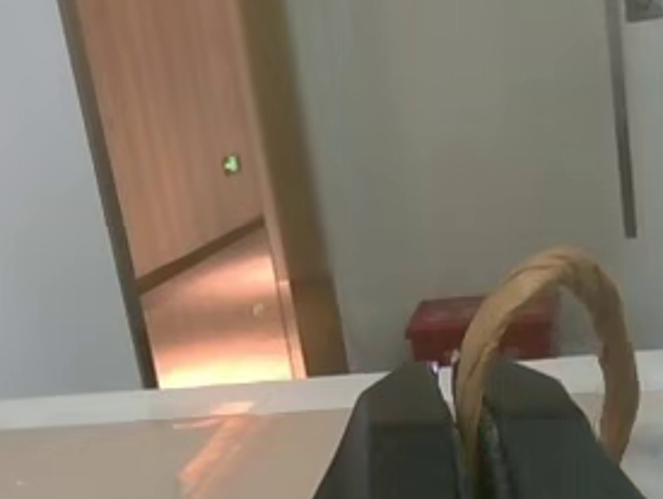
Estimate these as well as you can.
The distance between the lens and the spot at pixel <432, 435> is 74 millimetres.
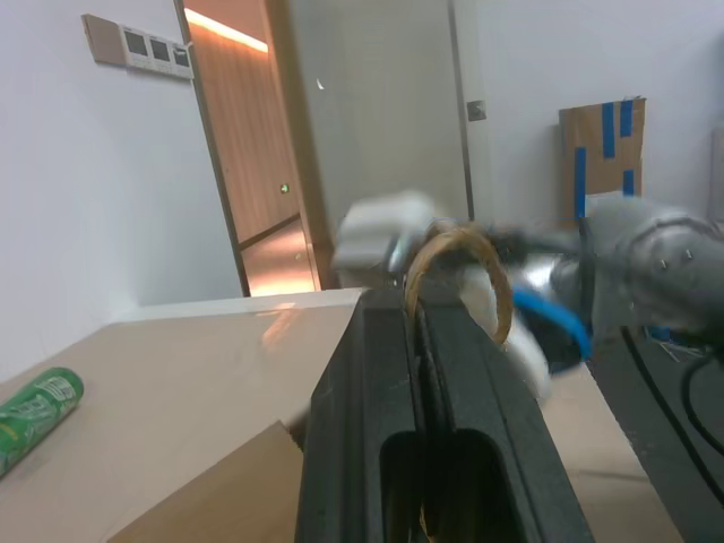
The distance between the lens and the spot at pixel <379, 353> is 66 millimetres.
